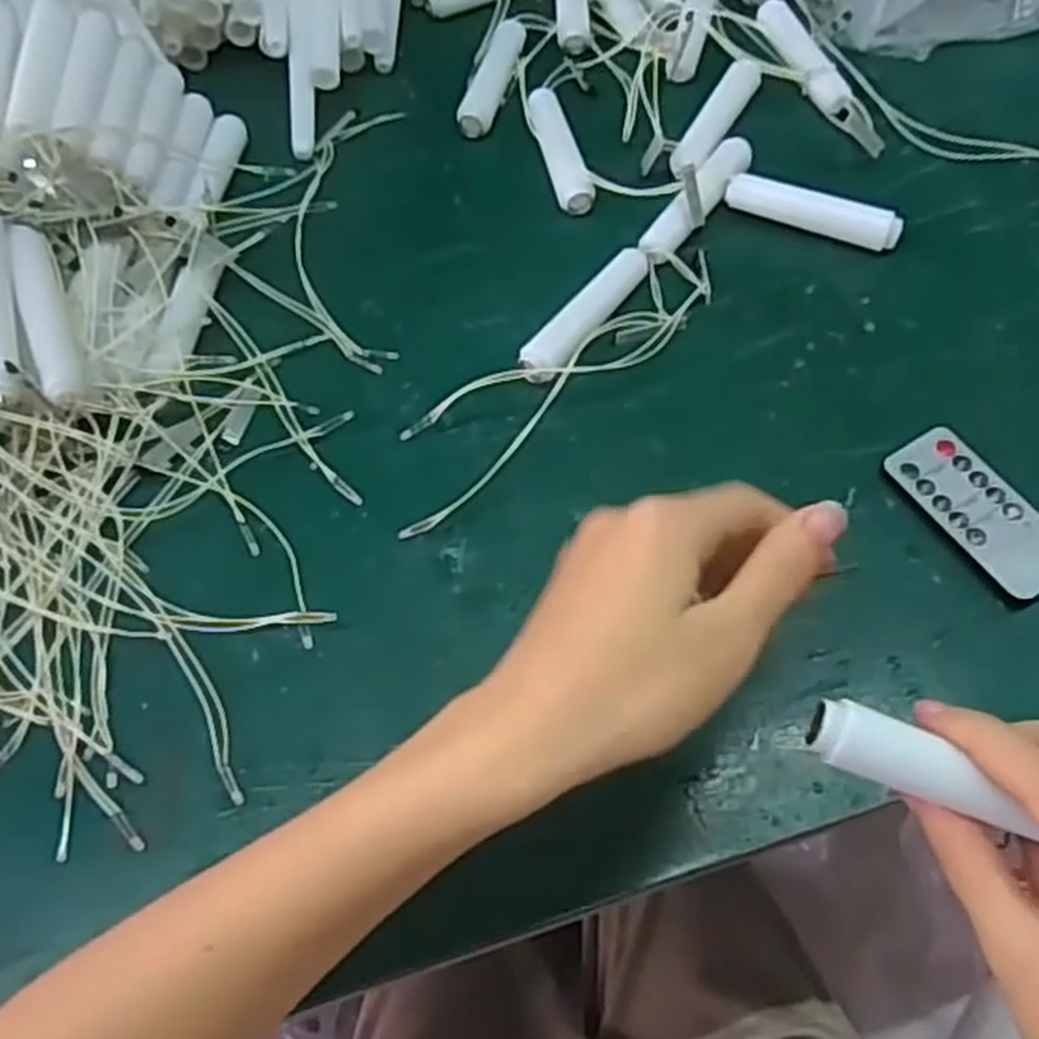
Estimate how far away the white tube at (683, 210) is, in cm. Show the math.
Edges: (746, 140), (647, 255)
Real span ≈ 8.0 cm
Span in pixels = sqrt((746 - 647)^2 + (255 - 140)^2) = 152 px
Focal length ≈ 940 px
Depth = focal length * real span / span in pixels = 940 * 8.0 / 152 = 49.5 cm
